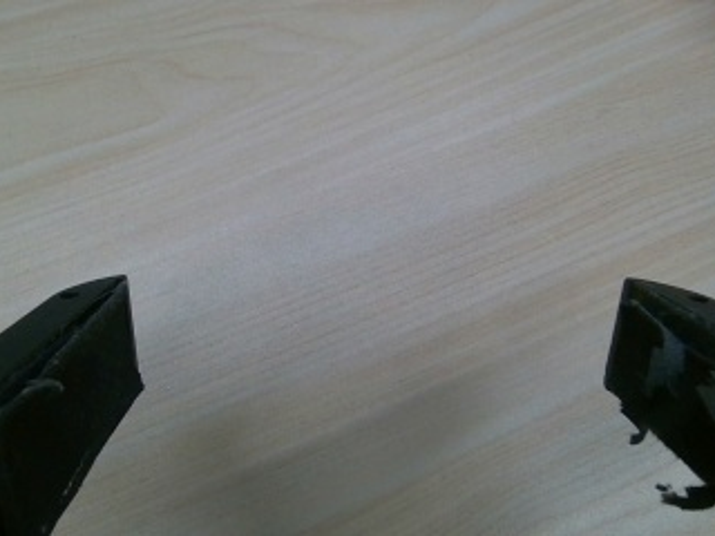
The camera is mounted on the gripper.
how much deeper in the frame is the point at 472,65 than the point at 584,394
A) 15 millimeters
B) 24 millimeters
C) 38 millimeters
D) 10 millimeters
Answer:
C)
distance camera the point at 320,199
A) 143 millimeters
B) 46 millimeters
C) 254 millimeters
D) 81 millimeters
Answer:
A)
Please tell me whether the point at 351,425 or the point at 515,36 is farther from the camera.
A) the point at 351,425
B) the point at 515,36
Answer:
B)
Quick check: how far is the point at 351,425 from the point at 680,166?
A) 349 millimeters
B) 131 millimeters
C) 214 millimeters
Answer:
B)
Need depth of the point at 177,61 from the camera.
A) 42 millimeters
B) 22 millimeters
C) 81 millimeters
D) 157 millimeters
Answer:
D)
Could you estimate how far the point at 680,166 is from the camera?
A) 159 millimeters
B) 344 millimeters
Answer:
A)
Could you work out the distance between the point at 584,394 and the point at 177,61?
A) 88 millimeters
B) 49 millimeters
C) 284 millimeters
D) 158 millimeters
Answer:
D)
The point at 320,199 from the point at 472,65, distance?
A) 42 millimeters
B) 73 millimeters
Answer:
B)
